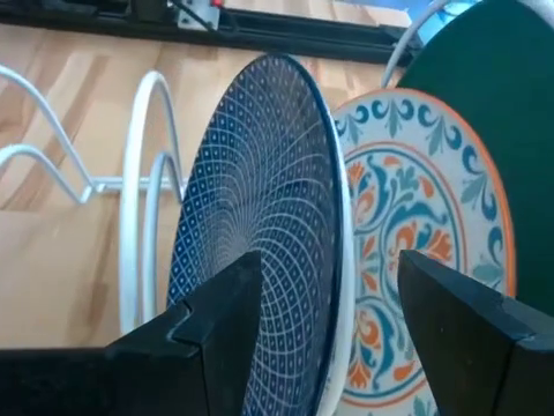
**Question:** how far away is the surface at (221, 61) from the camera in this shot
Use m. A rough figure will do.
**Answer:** About 0.49 m.

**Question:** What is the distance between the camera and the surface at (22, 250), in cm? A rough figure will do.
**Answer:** About 30 cm.

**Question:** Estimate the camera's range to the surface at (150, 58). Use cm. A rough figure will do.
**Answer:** About 47 cm.

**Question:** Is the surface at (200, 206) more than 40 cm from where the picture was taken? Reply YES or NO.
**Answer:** NO.

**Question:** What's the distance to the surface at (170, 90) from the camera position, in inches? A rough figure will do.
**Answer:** About 17 in.

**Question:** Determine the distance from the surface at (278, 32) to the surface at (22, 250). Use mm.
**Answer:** About 409 mm.

